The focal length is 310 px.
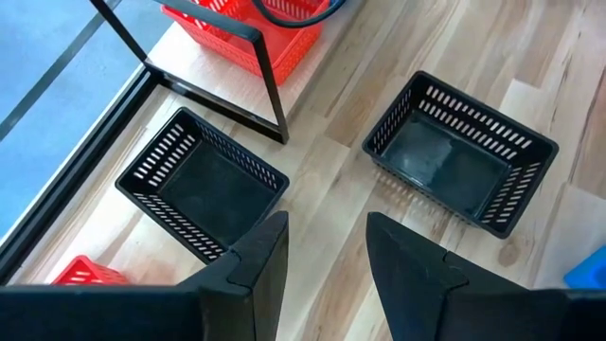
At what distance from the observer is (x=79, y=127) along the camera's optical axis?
151.9 cm

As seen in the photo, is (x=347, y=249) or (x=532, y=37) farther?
(x=532, y=37)

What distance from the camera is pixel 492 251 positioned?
0.32 meters

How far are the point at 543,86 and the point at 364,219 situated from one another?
0.919ft

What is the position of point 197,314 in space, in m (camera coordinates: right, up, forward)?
(-0.012, -0.016, 0.034)

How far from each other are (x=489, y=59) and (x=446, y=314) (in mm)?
432

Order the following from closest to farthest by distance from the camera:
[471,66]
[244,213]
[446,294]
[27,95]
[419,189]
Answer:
[446,294], [419,189], [244,213], [471,66], [27,95]

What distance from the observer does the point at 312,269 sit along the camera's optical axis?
0.34m

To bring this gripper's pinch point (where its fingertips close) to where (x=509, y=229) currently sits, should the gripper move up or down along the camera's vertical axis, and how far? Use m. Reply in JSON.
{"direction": "down", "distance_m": 0.032}

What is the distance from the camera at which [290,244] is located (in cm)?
34.5

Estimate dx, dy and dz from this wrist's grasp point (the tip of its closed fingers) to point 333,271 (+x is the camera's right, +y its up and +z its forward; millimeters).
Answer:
(21, -87, 224)

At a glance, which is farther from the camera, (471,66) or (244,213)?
(471,66)

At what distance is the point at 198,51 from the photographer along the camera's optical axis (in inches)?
14.93

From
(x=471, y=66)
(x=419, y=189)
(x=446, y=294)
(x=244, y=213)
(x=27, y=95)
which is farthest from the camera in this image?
(x=27, y=95)

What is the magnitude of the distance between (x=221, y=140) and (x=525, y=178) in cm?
32.2

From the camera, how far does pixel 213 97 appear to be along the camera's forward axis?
0.37 meters

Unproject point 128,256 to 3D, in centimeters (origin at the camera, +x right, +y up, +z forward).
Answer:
(-20.7, -9.7, 35.7)

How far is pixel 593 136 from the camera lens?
1.151 feet

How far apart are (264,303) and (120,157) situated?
406 millimetres

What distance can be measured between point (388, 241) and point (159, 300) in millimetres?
65

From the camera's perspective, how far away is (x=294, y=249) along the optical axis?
34.3cm

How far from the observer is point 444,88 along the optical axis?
329 millimetres

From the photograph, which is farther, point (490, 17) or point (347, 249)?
point (490, 17)

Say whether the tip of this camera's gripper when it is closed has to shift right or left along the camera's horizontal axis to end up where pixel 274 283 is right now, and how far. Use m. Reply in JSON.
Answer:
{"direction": "left", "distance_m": 0.018}

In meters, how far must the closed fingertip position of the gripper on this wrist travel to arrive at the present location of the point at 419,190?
0.25

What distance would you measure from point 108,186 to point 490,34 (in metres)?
0.54

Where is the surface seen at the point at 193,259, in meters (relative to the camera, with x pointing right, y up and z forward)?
(-0.128, -0.098, 0.350)
